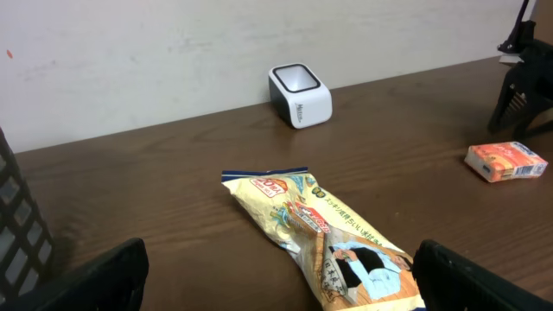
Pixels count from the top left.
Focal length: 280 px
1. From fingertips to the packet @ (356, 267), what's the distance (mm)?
131 mm.
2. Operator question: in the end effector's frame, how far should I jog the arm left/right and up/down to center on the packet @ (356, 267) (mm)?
Right: 57 mm, down: 90 mm.
